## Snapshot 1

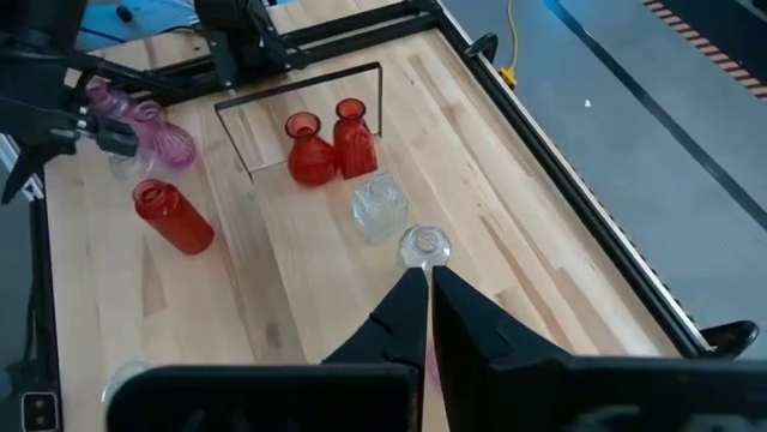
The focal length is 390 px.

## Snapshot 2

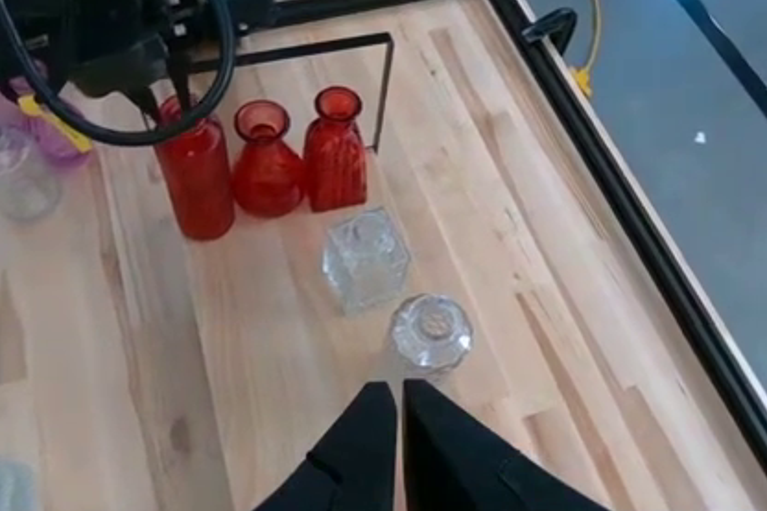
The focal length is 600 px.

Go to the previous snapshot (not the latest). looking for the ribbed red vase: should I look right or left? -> Left.
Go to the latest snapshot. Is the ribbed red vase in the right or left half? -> Left.
